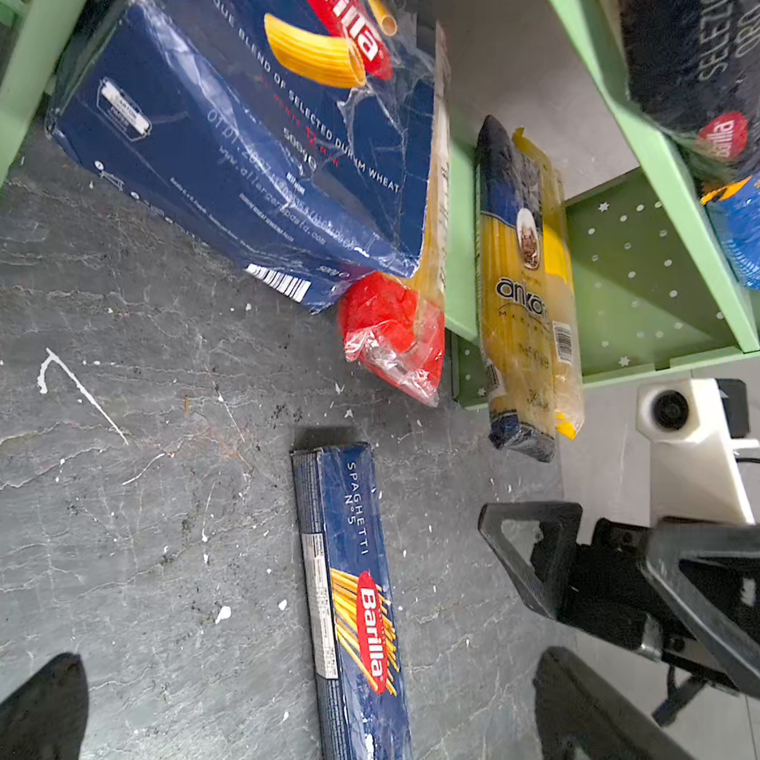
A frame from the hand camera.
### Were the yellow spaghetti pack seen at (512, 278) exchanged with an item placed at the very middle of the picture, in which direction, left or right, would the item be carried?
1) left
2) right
2)

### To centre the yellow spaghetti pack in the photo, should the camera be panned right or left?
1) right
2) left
1)

